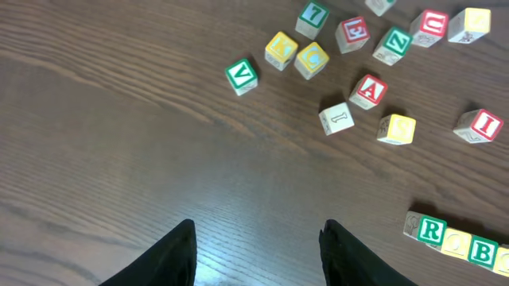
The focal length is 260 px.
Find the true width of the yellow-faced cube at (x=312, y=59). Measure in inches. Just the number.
1.5
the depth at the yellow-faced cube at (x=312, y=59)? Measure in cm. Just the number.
31.6
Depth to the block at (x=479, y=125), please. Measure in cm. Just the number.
30.4
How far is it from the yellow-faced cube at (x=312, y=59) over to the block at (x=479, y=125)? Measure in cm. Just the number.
21.4
